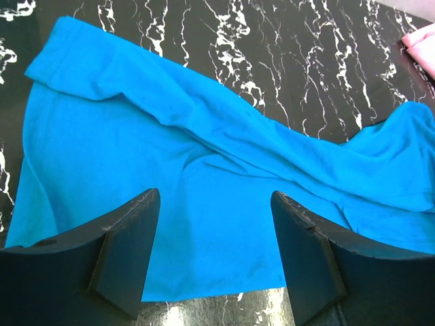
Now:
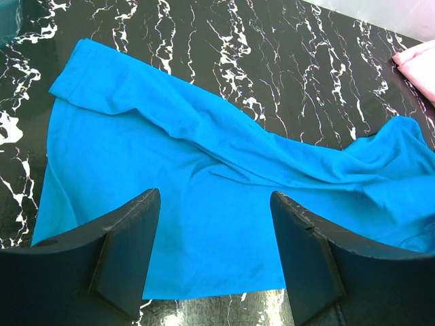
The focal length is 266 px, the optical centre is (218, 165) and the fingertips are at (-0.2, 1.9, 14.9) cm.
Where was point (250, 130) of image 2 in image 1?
[247, 119]
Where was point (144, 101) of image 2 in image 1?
[132, 85]
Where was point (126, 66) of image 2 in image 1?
[112, 47]
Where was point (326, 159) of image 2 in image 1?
[327, 154]
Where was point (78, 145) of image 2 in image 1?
[59, 133]
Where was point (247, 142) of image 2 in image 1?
[243, 131]
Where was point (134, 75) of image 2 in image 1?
[121, 57]
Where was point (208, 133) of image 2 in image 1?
[202, 120]
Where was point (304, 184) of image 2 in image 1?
[303, 178]
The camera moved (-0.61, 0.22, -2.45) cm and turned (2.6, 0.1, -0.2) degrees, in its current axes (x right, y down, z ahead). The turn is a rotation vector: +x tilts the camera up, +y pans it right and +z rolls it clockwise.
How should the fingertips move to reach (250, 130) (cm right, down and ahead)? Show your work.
Same point in image 1: (247, 119)
Lens distortion: small
Corrected for the turn = (247, 119) rotated by (-2.6, -0.1, 0.2) degrees = (246, 131)
Disparity in x = 246 − 250 = -4 px, too small to triangulate
Estimated depth ≈ 34.0 cm
Right of the camera = (x − centre x) × depth / focal length = (250 − 218) × 34.0 / 266 = 4.1 cm
Down from the camera = (y − centre y) × depth / focal length = (130 − 165) × 34.0 / 266 = -4.5 cm
From the fingertips = (right, down, depth) − fingertips = (4.1, -4.5, 34.0) − (-0.2, 1.9, 14.9) = (4.3, -6.4, 19.1) cm
Between the fingers? no
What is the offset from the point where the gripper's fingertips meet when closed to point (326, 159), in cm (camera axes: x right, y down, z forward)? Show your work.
Same point in image 1: (327, 154)
Lens distortion: small
Corrected for the turn = (327, 154) rotated by (-2.6, -0.1, 0.2) degrees = (326, 166)
Disparity in y = 166 − 159 = 7 px, too small to triangulate
Estimated depth ≈ 33.7 cm
Right of the camera = (x − centre x) × depth / focal length = (326 − 218) × 33.7 / 266 = 13.7 cm
Down from the camera = (y − centre y) × depth / focal length = (159 − 165) × 33.7 / 266 = -0.8 cm
From the fingertips = (right, down, depth) − fingertips = (13.7, -0.8, 33.7) − (-0.2, 1.9, 14.9) = (13.9, -2.7, 18.8) cm
Between the fingers? no
